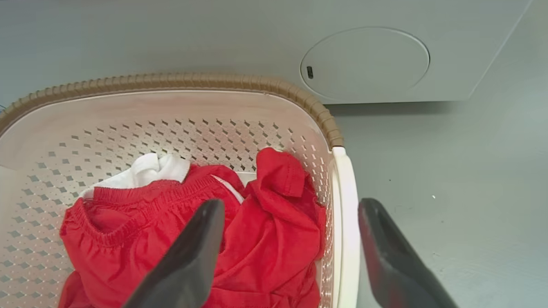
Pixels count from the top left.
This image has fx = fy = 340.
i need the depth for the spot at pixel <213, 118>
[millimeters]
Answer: 285 mm
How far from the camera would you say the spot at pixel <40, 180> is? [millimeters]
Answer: 318 mm
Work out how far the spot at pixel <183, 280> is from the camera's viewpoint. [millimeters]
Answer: 80 mm
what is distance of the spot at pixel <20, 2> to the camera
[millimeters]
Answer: 265 mm
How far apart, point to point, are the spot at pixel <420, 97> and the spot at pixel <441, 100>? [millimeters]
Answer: 25 mm
